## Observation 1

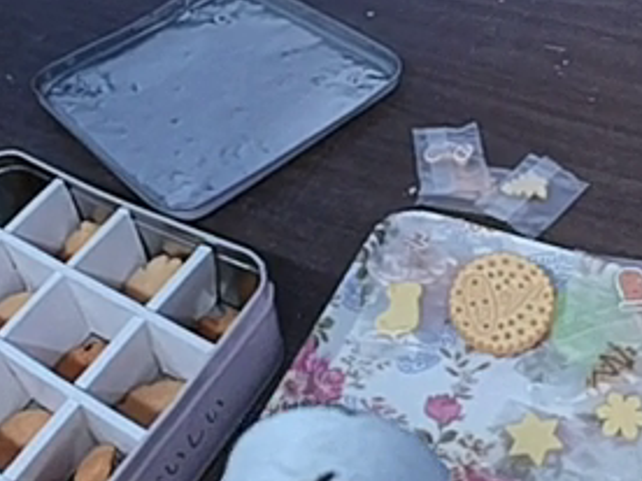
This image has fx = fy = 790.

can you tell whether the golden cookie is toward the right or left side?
right
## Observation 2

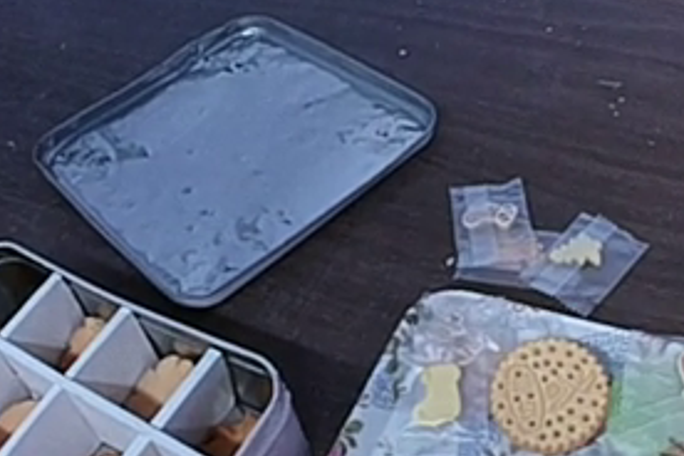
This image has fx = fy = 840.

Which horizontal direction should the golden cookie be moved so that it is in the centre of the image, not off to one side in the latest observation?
left
